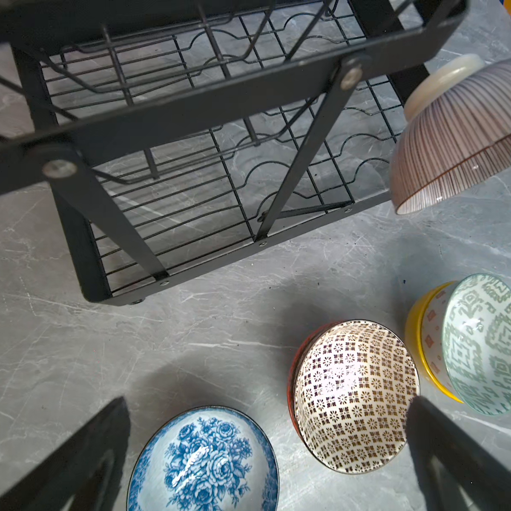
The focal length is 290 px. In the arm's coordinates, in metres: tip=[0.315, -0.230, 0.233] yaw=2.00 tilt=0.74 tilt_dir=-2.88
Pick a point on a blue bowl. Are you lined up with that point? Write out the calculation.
Blue bowl: pixel (205, 465)
Where the gripper would land if it went straight down: (234, 357)
Offset right in the picture ≈ -0.026 m
Offset up in the picture ≈ -0.090 m
Picture right, in the arm's axes = (cos(yaw), sin(yaw)) = (cos(2.00), sin(2.00)) = (-0.416, 0.909)
Picture up, in the arm's axes = (-sin(yaw), cos(yaw)) = (-0.909, -0.416)
Move = offset right · picture right + offset up · picture up = -0.026 · (-0.416, 0.909) + (-0.090) · (-0.909, -0.416) = (0.093, 0.014) m
New position = tip + move = (0.315, -0.230) + (0.093, 0.014) = (0.408, -0.216) m
Length of the move = √(0.093² + 0.014²) = 0.094 m
Lined up (within 0.02 m)? 0.094 ≥ 0.02, so no
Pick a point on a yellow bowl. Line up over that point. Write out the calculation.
Yellow bowl: pixel (417, 311)
Where the gripper would land if it went straight down: (234, 357)
Offset right in the picture ≈ 0.182 m
Offset up in the picture ≈ 0.043 m
Picture right, in the arm's axes = (cos(yaw), sin(yaw)) = (cos(2.00), sin(2.00)) = (-0.416, 0.909)
Picture up, in the arm's axes = (-sin(yaw), cos(yaw)) = (-0.909, -0.416)
Move = offset right · picture right + offset up · picture up = 0.182 · (-0.416, 0.909) + 0.043 · (-0.909, -0.416) = (-0.115, 0.148) m
New position = tip + move = (0.315, -0.230) + (-0.115, 0.148) = (0.200, -0.082) m
Length of the move = √((-0.115)² + 0.148²) = 0.187 m
Lined up to begin with (within 0.02 m)? 0.187 ≥ 0.02, so no
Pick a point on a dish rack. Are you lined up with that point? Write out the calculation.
Dish rack: pixel (219, 121)
Where the gripper would land if it went straight down: (234, 357)
Offset right in the picture ≈ -0.020 m
Offset up in the picture ≈ 0.088 m
Picture right, in the arm's axes = (cos(yaw), sin(yaw)) = (cos(2.00), sin(2.00)) = (-0.416, 0.909)
Picture up, in the arm's axes = (-sin(yaw), cos(yaw)) = (-0.909, -0.416)
Move = offset right · picture right + offset up · picture up = -0.020 · (-0.416, 0.909) + 0.088 · (-0.909, -0.416) = (-0.072, -0.055) m
New position = tip + move = (0.315, -0.230) + (-0.072, -0.055) = (0.243, -0.285) m
Length of the move = √((-0.072)² + (-0.055)²) = 0.091 m
Lined up (within 0.02 m)? 0.091 ≥ 0.02, so no
